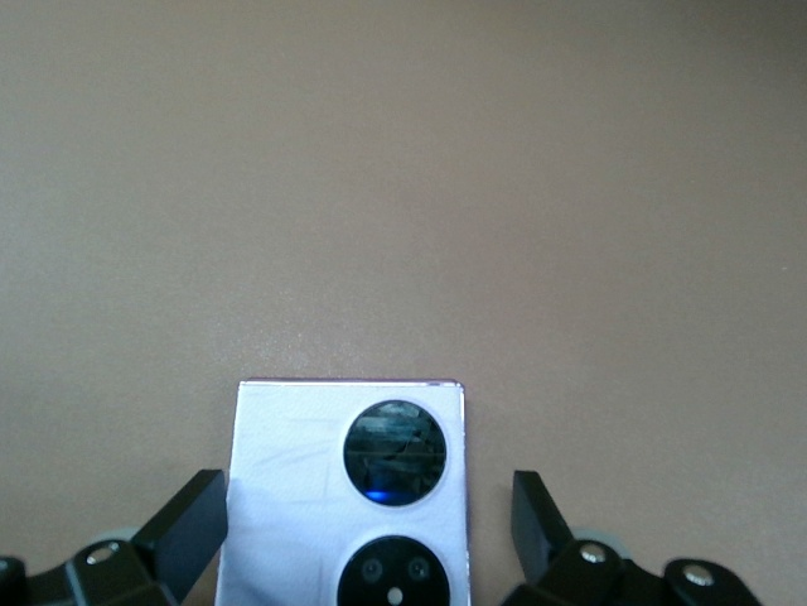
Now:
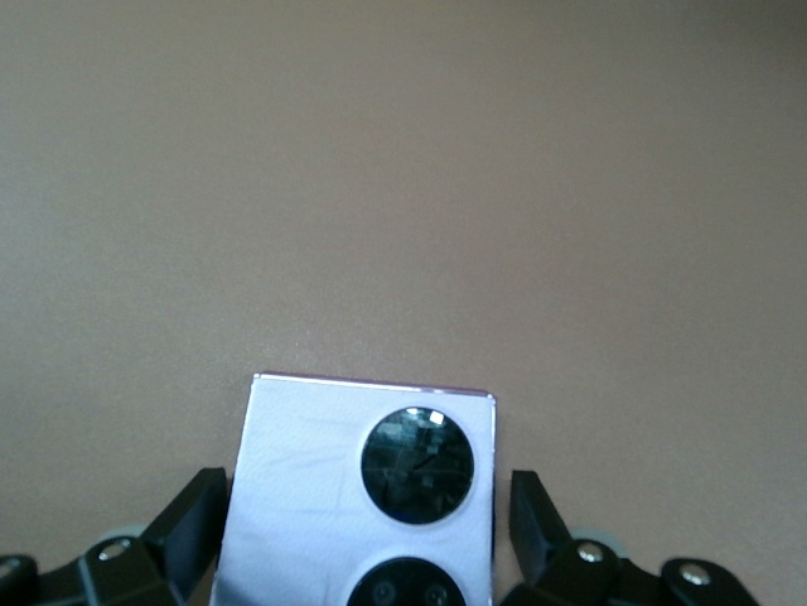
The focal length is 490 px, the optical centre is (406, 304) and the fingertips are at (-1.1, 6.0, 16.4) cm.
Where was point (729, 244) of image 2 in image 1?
[701, 243]
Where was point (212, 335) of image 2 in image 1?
[210, 339]
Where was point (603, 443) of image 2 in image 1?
[574, 433]
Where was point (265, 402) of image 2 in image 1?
[251, 406]
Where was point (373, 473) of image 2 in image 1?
[355, 463]
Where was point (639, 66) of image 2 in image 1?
[615, 69]
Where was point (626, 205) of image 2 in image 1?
[601, 207]
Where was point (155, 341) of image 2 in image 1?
[157, 346]
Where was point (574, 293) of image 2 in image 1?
[549, 293]
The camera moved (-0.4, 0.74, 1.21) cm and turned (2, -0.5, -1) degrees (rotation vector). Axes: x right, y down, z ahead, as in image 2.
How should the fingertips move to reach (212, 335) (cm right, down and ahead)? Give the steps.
Match in image 1: (210, 339)
Lens distortion: small
Without the rotation = (210, 339) rotated by (-2, 0.5, 1) degrees = (214, 353)
Disparity in y = 353 − 335 = 18 px
Pixels from centre = 353 − 304 = 49 px
Depth = (focal length × move down − pixels from centre × move ahead) / disparity = (490 × 0.74 − 49 × 1.21) / 18 = (362.6 − 59.29) / 18 = 303.31 / 18 = 16.9 cm
Right of the camera = (x − centre x) × depth / focal length = (212 − 406) × 16.9 / 490 = -6.7 cm
Down from the camera = (y − centre y) × depth / focal length = (335 − 304) × 16.9 / 490 = 1.1 cm
From the fingertips = (right, down, depth) − fingertips = (-6.7, 1.1, 16.9) − (-1.1, 6.0, 16.4) = (-5.6, -4.9, 0.5) cm
Would closing now pinch that exact spot? no
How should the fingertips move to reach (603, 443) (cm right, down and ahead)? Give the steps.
Match in image 1: (574, 433)
Lens distortion: small
Without the rotation = (574, 433) rotated by (-2, 0.5, 1) degrees = (578, 455)
Disparity in x = 578 − 603 = -25 px
Pixels from centre = 578 − 406 = 172 px
Depth = (focal length × move right − pixels from centre × move ahead) / disparity = (490 × (-0.4) − 172 × 1.21) / (-25) = (-196 − 208.12) / (-25) = -404.12 / (-25) = 16.2 cm
Right of the camera = (x − centre x) × depth / focal length = (603 − 406) × 16.2 / 490 = 6.5 cm
Down from the camera = (y − centre y) × depth / focal length = (443 − 304) × 16.2 / 490 = 4.6 cm
From the fingertips = (right, down, depth) − fingertips = (6.5, 4.6, 16.2) − (-1.1, 6.0, 16.4) = (7.6, -1.4, -0.2) cm
Would closing now pinch that exact spot? no
